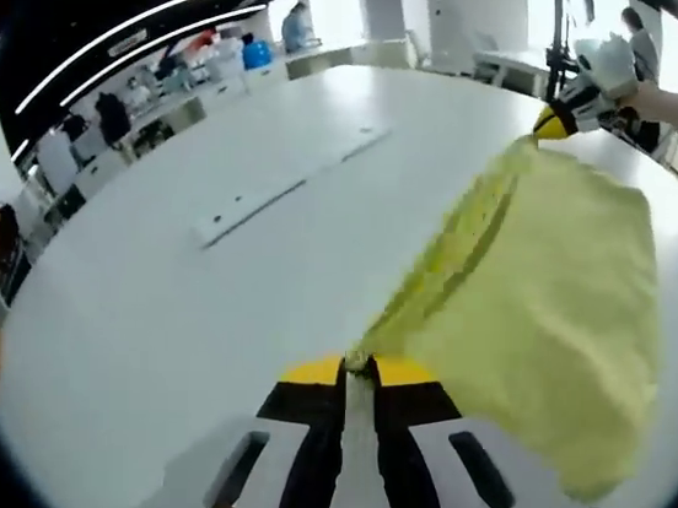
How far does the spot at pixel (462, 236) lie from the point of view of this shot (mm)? ~183 mm.
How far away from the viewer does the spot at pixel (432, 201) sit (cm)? ~21.7 cm.
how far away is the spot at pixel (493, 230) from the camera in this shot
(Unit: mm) ~183 mm.
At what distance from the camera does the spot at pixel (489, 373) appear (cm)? ~11.5 cm.
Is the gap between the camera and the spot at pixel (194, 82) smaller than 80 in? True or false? False.
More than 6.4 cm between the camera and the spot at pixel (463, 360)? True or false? True.
